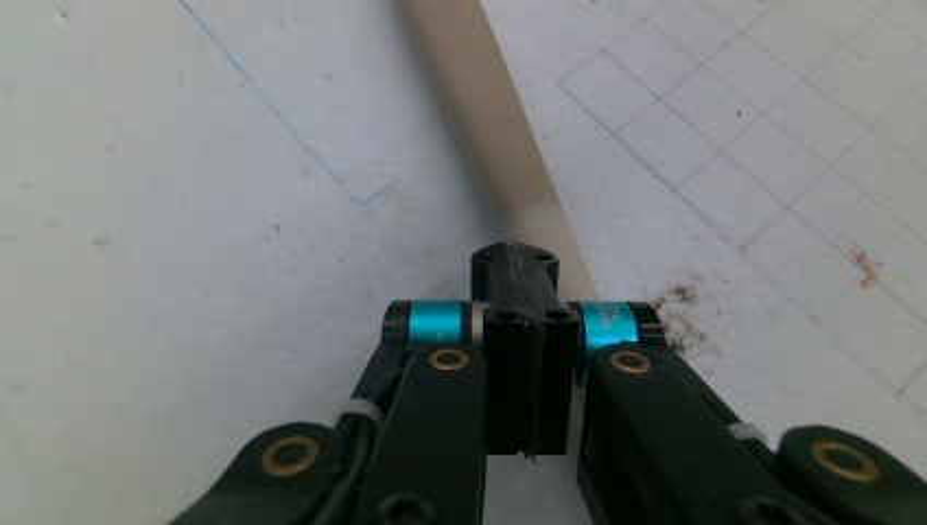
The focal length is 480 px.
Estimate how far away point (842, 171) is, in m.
0.13
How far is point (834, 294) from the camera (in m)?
0.12
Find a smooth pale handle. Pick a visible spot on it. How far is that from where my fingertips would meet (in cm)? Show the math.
Where the fingertips would meet: at (504, 293), depth ≈ 11.4 cm
Smooth pale handle: at (449, 27), depth ≈ 14.7 cm
Ahead = object depth - fingertip depth = 14.7 - 11.4 = 3.3 cm
Right of the fingertips ≈ -1.4 cm
Down from the fingertips ≈ -8.0 cm
Straight-line distance = sqrt(ahead^2 + right^2 + down^2) = sqrt(3.3^2 + (-1.4)^2 + (-8.0)^2) = 8.8 cm
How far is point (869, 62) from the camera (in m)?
0.15
